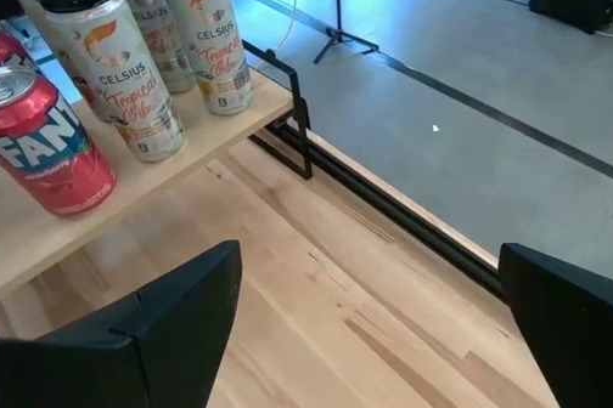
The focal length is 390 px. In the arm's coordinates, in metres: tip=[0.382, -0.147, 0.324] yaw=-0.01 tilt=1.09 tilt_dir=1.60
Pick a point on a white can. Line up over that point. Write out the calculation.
White can: pixel (88, 11)
Spot straight below the gripper: below the image
Gap right in the image ≈ -0.197 m
Gap up in the image ≈ 0.223 m
Image right, in the arm's axes = (cos(yaw), sin(yaw)) = (cos(-0.01), sin(-0.01)) = (1.000, -0.010)
Image up, in the arm's axes = (-sin(yaw), cos(yaw)) = (0.010, 1.000)
Move = gap right × image right + gap up × image up = -0.197 × (1.000, -0.010) + 0.223 × (0.010, 1.000) = (-0.195, 0.225) m
New position = tip + move = (0.382, -0.147) + (-0.195, 0.225) = (0.187, 0.078) m
Length of the move = √((-0.195)² + 0.225²) = 0.298 m
Already lined up (within 0.02 m)? 0.298 ≥ 0.02, so no
